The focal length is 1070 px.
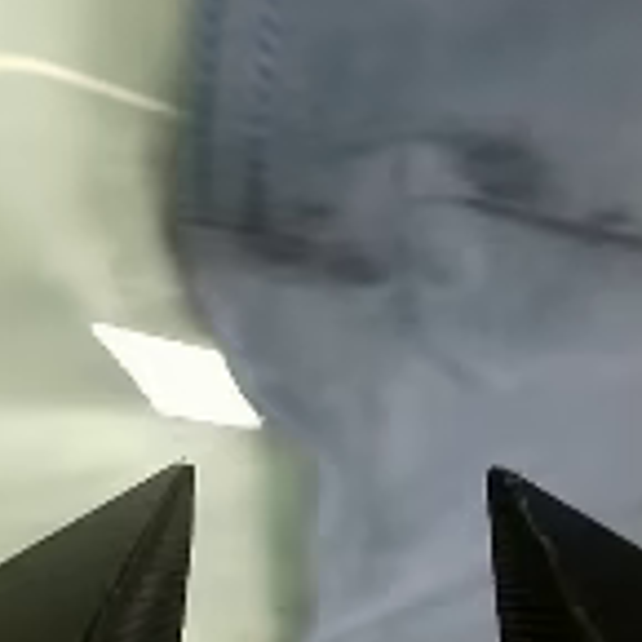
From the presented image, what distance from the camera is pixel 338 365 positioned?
0.654 feet

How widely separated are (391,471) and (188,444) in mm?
52

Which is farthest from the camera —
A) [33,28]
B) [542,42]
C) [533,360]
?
[533,360]

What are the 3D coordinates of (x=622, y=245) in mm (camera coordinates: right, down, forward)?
(61, -15, 215)

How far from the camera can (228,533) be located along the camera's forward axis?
21.5 cm

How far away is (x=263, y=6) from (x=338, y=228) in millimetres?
42

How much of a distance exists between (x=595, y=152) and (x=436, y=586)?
12.1 cm

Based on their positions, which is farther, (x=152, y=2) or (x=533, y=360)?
(x=533, y=360)

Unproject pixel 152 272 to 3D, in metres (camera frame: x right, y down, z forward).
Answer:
(-0.026, -0.008, 0.168)

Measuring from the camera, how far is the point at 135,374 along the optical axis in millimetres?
179

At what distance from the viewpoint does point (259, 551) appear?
8.75 inches

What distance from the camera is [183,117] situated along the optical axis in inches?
6.07

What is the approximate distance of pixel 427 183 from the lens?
18.2 cm

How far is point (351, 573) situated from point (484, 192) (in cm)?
9.9

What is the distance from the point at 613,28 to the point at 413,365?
2.86 inches

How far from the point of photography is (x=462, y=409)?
0.739 ft

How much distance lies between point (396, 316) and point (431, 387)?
0.079ft

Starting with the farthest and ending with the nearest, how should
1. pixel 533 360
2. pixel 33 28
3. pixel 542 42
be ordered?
pixel 533 360 > pixel 542 42 > pixel 33 28

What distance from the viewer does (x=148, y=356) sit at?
7.00 inches

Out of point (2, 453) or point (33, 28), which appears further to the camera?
point (2, 453)

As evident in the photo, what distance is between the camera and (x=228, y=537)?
21.5cm

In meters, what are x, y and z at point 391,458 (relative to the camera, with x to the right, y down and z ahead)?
(0.015, 0.029, 0.224)
